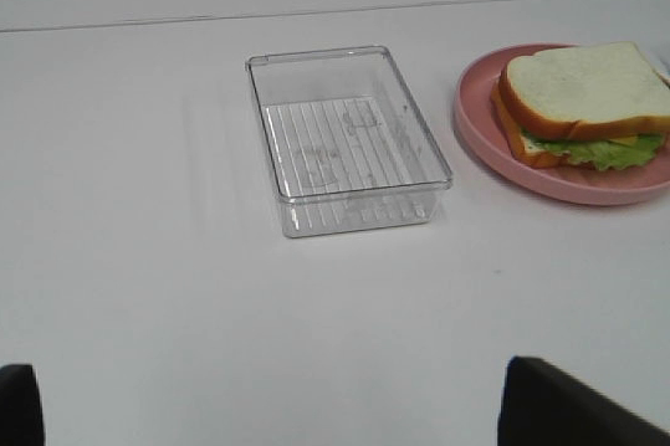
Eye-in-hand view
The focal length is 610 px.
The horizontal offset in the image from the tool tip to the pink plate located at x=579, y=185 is 25 cm to the right.
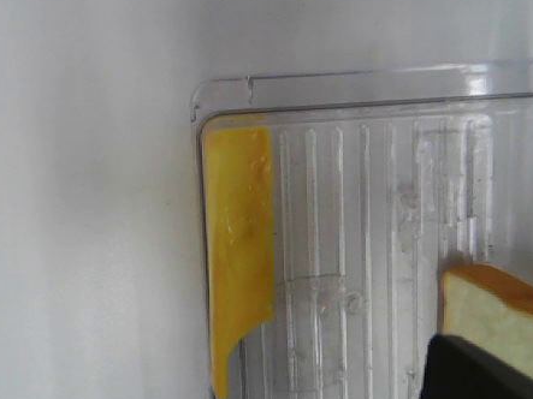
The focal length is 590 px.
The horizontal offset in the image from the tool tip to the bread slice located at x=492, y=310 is 11 cm to the right.
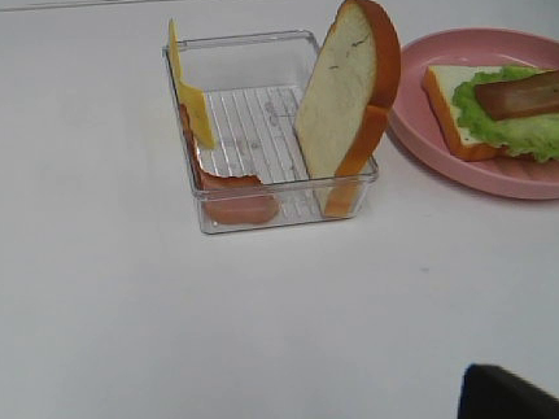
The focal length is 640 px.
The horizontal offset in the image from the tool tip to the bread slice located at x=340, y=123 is 11 cm to the right.
